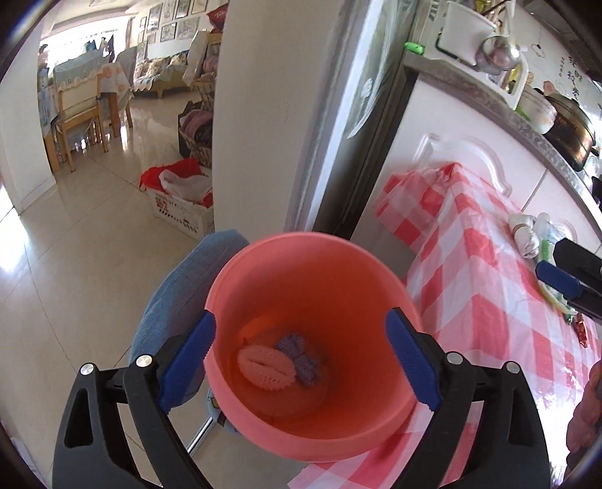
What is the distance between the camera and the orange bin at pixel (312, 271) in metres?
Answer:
0.28 m
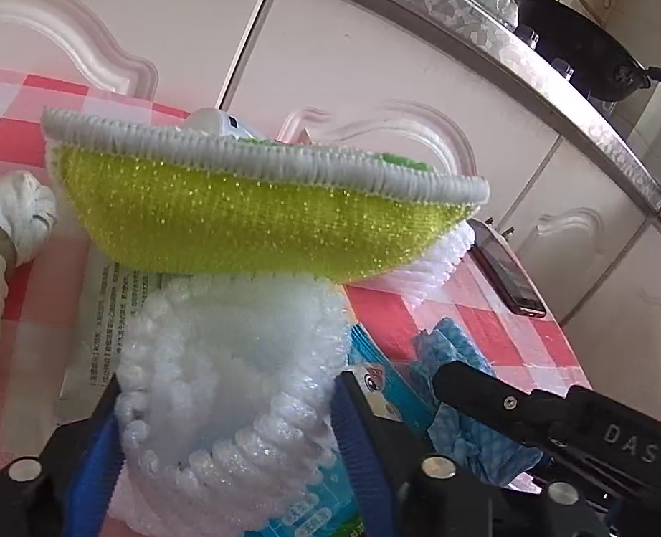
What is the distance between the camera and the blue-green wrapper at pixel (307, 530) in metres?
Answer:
0.13 m
